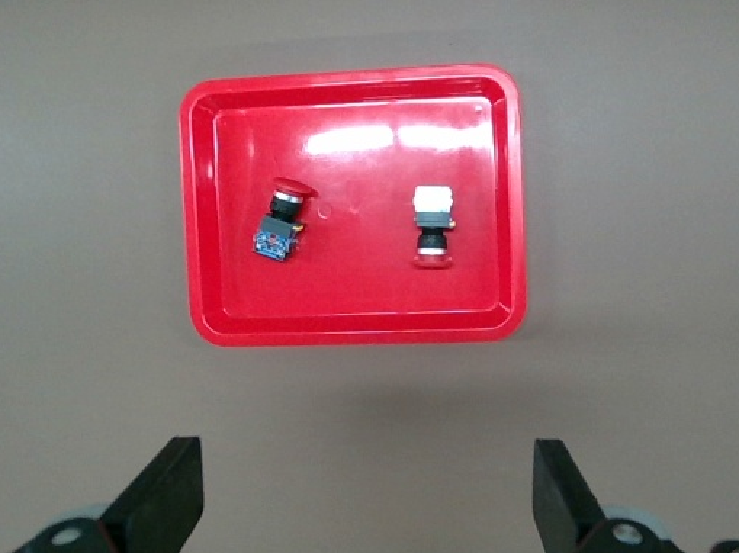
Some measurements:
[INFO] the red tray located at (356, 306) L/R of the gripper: Left
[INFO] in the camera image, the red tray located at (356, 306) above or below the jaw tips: Above
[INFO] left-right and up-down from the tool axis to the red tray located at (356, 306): Left 4cm; down 4cm
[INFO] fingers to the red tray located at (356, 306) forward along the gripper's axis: 41cm
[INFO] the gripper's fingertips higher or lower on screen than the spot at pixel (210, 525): Higher
